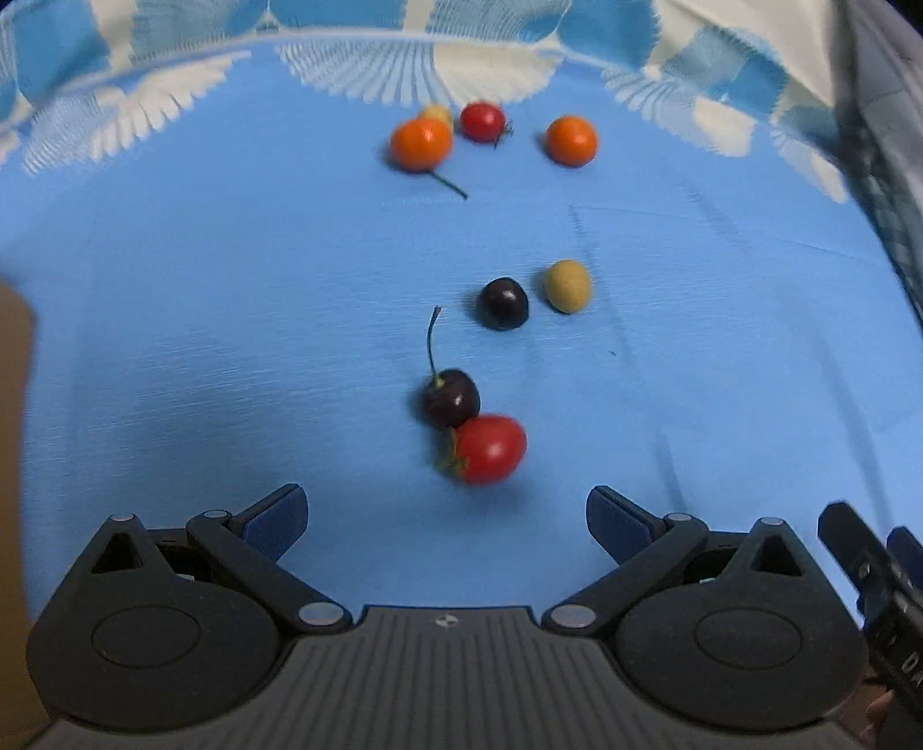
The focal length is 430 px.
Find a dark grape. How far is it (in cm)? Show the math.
Pixel: (503, 303)
Endpoints: (502, 277), (502, 330)
Apparent span = 330 - 277 = 53 px
Real span: about 2.6 cm
Distance = focal length * real span / apparent span = 430 * 2.6 / 53 = 21.1 cm
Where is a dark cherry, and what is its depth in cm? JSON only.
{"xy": [451, 398], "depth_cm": 17.7}
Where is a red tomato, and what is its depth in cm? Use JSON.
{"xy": [488, 449], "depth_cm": 16.7}
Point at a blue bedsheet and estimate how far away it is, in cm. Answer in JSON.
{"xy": [173, 289], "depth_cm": 19.1}
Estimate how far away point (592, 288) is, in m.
0.22
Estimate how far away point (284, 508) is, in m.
0.11
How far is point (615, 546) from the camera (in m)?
0.11
